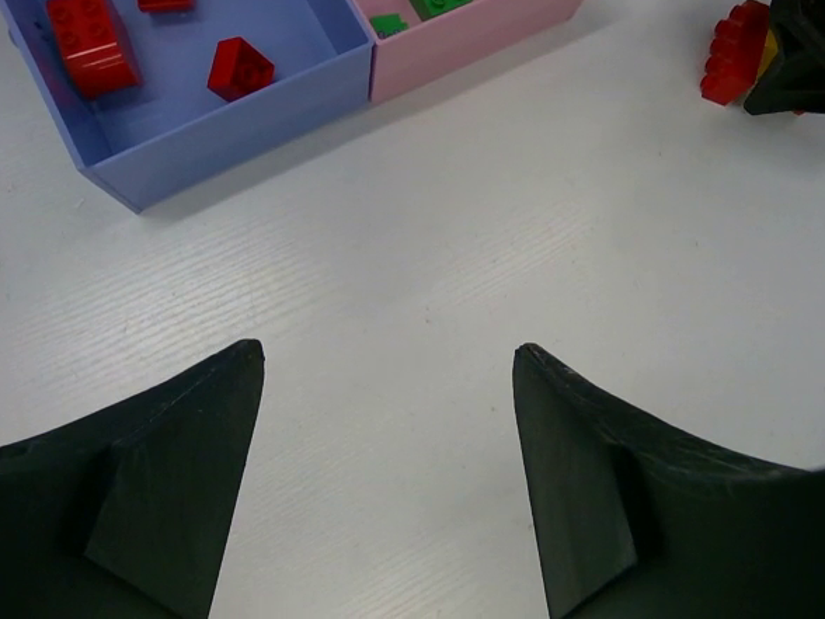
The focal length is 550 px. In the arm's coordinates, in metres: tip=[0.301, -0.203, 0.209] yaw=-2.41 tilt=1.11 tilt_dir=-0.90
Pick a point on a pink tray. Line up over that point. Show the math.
Pink tray: pixel (417, 56)
Going straight down, the gripper lands at: (356, 387)
Error right in the image ≈ 0.030 m
Error up in the image ≈ 0.195 m
Image right, in the arm's axes = (cos(yaw), sin(yaw)) = (cos(-2.41), sin(-2.41)) = (-0.744, -0.668)
Image up, in the arm's axes = (-sin(yaw), cos(yaw)) = (0.668, -0.744)
Move = error right × image right + error up × image up = 0.030 × (-0.744, -0.668) + 0.195 × (0.668, -0.744) = (0.108, -0.165) m
Goal = tip + move = (0.301, -0.203) + (0.108, -0.165) = (0.409, -0.368) m
Length of the move = √(0.108² + (-0.165)²) = 0.197 m
Lined up already (within 0.02 m)? 0.197 ≥ 0.02, so no
